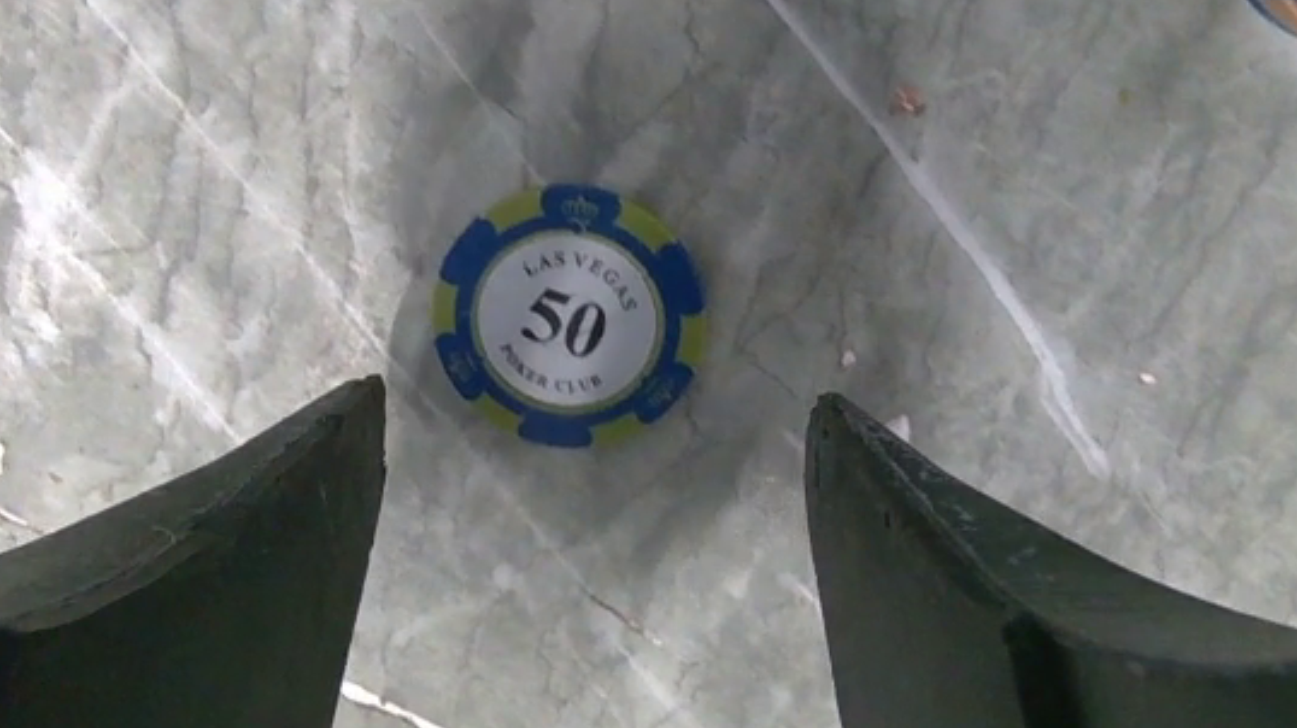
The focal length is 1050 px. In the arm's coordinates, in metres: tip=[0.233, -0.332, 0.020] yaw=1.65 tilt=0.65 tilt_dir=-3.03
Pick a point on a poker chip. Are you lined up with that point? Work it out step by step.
Poker chip: at (572, 285)
Spot straight below the gripper: (597, 389)
Gap right in the picture ≈ -0.004 m
Gap up in the picture ≈ 0.016 m
Picture right, in the arm's axes = (cos(yaw), sin(yaw)) = (cos(1.65), sin(1.65)) = (-0.079, 0.997)
Picture up, in the arm's axes = (-sin(yaw), cos(yaw)) = (-0.997, -0.079)
Move = gap right × picture right + gap up × picture up = -0.004 × (-0.079, 0.997) + 0.016 × (-0.997, -0.079) = (-0.016, -0.005) m
New position = tip + move = (0.233, -0.332) + (-0.016, -0.005) = (0.217, -0.337) m
Length of the move = √((-0.016)² + (-0.005)²) = 0.017 m
Lined up (within 0.02 m)? 0.017 < 0.02, so yes
